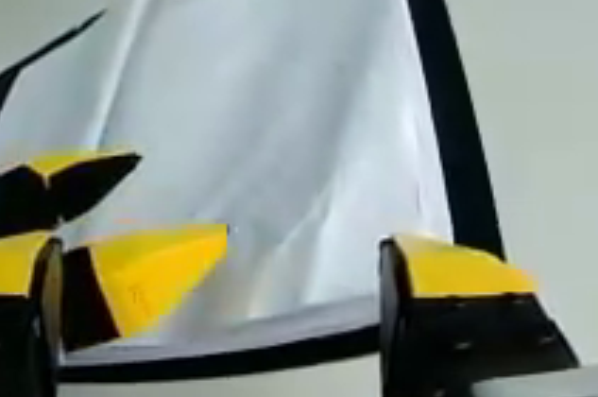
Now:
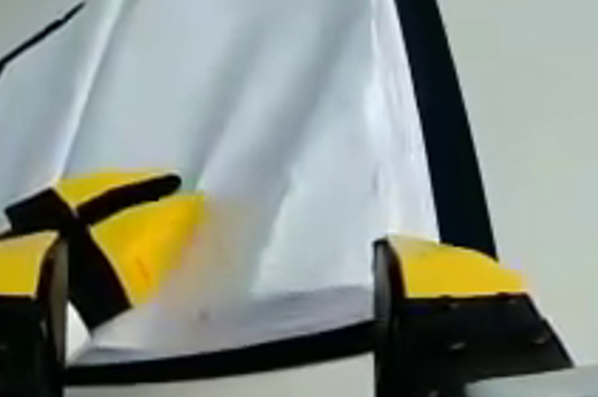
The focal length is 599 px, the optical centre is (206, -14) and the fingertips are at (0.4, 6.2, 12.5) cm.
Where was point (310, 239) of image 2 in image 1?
[328, 250]
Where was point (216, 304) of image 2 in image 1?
[229, 309]
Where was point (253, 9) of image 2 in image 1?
[275, 29]
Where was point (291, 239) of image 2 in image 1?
[309, 250]
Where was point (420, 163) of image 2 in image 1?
[437, 175]
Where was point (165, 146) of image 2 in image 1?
[187, 156]
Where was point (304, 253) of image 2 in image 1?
[322, 263]
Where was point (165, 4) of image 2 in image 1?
[186, 19]
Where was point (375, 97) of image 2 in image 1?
[396, 116]
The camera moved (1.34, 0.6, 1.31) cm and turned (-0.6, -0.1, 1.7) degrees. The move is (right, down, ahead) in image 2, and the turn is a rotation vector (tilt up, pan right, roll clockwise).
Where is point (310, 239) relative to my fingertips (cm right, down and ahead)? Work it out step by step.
Same point in image 1: (328, 250)
Lens distortion: too large to triangulate
Depth ≈ 16.2 cm
Right of the camera ≈ 3.0 cm
Down from the camera ≈ 7.4 cm
From the fingertips = (right, down, depth) − fingertips = (3.0, 7.4, 16.2) − (0.4, 6.2, 12.5) = (2.6, 1.2, 3.7) cm
Between the fingers? no
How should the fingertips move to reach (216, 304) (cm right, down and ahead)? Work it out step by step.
Same point in image 1: (229, 309)
Lens distortion: too large to triangulate
Depth ≈ 16.9 cm
Right of the camera ≈ 0.3 cm
Down from the camera ≈ 10.0 cm
From the fingertips = (right, down, depth) − fingertips = (0.3, 10.0, 16.9) − (0.4, 6.2, 12.5) = (-0.1, 3.8, 4.4) cm
Between the fingers? no
